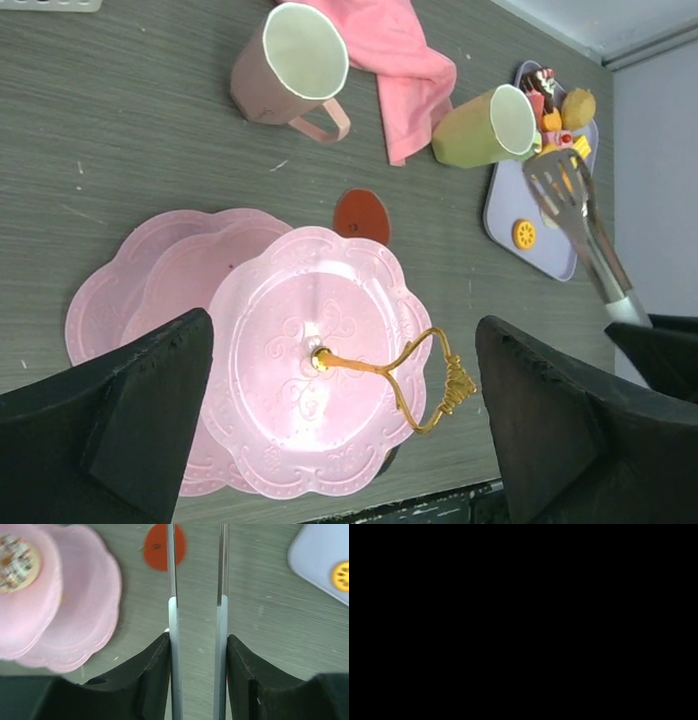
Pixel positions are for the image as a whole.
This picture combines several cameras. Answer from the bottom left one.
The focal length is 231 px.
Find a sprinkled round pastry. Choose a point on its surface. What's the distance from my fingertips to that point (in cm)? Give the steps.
Where the fingertips would meet: pixel (197, 638), depth ≈ 14.9 cm
Sprinkled round pastry: pixel (8, 562), depth ≈ 28.3 cm
Ahead = object depth - fingertip depth = 28.3 - 14.9 = 13.4 cm
Right of the fingertips ≈ -23.8 cm
Down from the fingertips ≈ -7.8 cm
Total distance = √(ahead² + right² + down²) = √(13.4² + (-23.8)² + (-7.8)²) = 28.4 cm
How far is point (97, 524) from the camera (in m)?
0.411
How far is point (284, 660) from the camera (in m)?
0.355
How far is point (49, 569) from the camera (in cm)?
29.6
